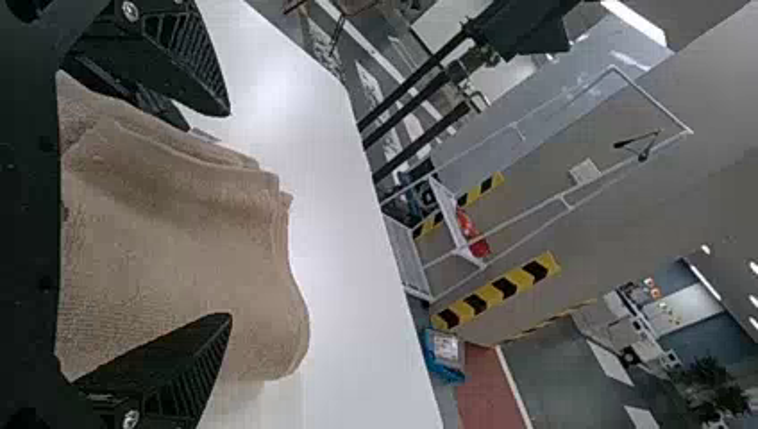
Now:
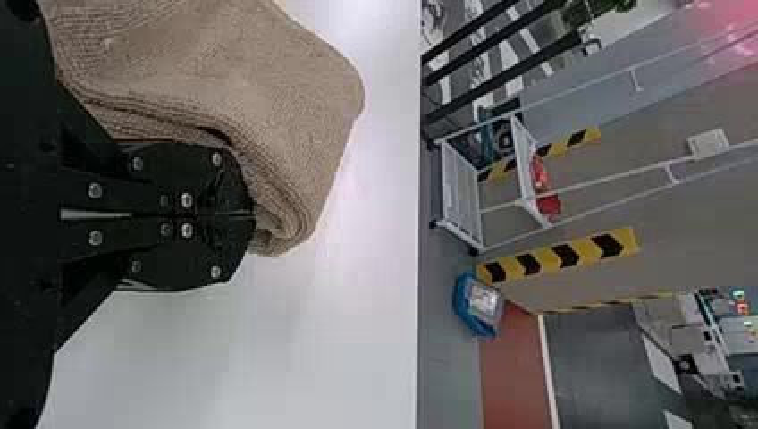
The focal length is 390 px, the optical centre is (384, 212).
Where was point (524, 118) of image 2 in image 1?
[440, 177]
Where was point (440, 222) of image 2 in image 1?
hidden
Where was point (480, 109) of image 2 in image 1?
[399, 174]
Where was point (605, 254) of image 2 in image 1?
[536, 279]
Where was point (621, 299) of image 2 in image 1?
[559, 313]
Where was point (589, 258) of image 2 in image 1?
[524, 285]
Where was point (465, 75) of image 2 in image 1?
[380, 151]
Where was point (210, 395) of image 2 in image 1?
out of view
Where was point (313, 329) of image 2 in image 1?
[375, 405]
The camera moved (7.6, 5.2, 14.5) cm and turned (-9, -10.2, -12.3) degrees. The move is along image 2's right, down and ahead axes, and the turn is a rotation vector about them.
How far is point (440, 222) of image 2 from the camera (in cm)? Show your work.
Same point in image 1: hidden, so can't triangulate
Estimated depth: about 199.0 cm
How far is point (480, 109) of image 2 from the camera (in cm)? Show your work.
Same point in image 1: (399, 174)
Lens distortion: small
Without the rotation = (399, 174) rotated by (9, 10.2, 12.3) degrees = (486, 121)
Disparity in y = 121 - 109 = 12 px
Pixels from centre = 121 - 212 = -91 px
Depth = (focal length * move down - pixels from centre * move ahead) / disparity = (390 * 5.2 - (-91) * 14.5) / 12 = (2028 - (-1319.5)) / 12 = 3347.5 / 12 = 279.0 cm
